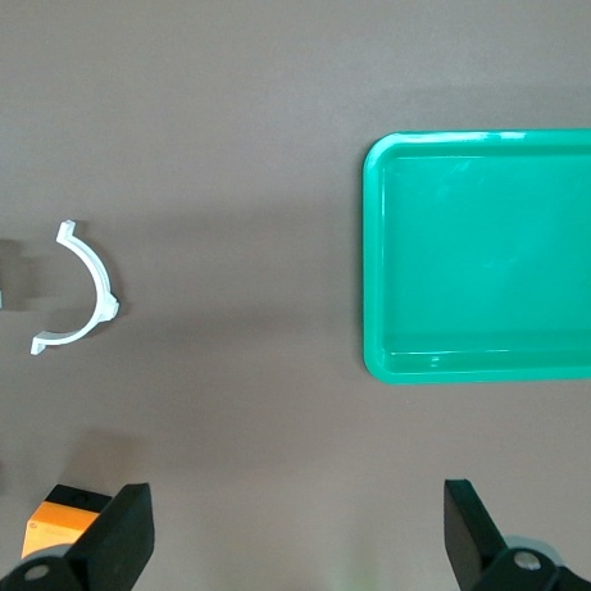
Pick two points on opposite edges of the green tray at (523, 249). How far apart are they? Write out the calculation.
Actual span ≈ 26.2 cm
Edges: (528, 131), (532, 379)
Span in pixels = sqrt((532 - 528)^2 + (379 - 131)^2) = 248 px
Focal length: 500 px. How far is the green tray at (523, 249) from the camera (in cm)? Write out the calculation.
Depth = focal length * actual span / span in pixels = 500 * 26.2 / 248 = 52.8 cm
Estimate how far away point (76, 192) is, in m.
0.50
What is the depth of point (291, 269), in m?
0.53
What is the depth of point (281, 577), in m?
0.66
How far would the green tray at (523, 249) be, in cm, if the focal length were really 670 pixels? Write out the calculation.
Depth = focal length * actual span / span in pixels = 670 * 26.2 / 248 = 70.8 cm
